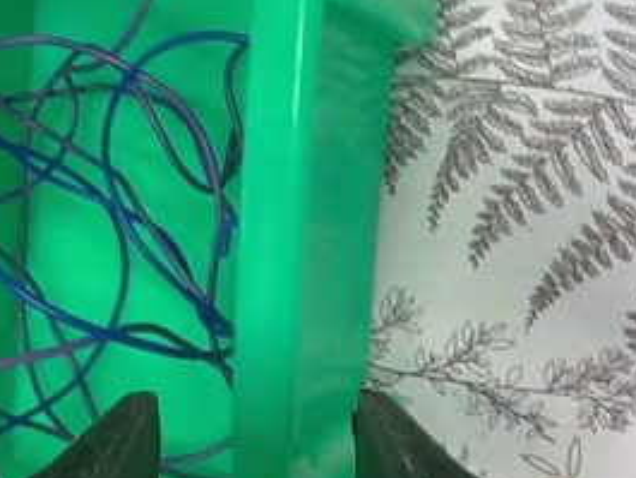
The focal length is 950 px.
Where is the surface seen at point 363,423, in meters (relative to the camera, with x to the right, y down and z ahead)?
(0.006, 0.026, 0.133)

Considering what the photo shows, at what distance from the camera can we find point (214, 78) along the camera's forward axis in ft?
0.765

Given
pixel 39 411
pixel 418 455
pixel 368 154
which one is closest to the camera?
pixel 418 455

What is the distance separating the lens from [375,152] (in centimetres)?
20.8

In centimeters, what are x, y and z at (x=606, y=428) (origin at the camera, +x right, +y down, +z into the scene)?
(6.2, 4.1, 20.6)

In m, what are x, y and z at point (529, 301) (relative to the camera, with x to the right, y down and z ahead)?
(0.047, 0.014, 0.212)

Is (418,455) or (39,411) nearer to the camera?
(418,455)

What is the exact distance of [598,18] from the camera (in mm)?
207

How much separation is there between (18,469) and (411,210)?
0.129 m

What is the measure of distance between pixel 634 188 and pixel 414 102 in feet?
0.172

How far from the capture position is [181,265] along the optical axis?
22.4 centimetres

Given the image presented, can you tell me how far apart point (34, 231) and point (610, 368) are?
0.150 m

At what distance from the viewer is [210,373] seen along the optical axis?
23.5 cm

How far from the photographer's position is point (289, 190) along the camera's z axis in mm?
146

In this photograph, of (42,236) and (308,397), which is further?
(42,236)

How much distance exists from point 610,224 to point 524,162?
0.075 ft

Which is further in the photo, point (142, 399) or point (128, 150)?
point (128, 150)

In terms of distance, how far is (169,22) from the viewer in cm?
23.7

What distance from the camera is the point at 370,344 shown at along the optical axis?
0.224 meters

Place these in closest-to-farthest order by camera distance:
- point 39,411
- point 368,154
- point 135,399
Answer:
1. point 135,399
2. point 368,154
3. point 39,411

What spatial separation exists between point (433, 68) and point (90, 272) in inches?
4.02

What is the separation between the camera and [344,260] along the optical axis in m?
0.188

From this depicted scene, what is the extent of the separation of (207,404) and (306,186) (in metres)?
0.104
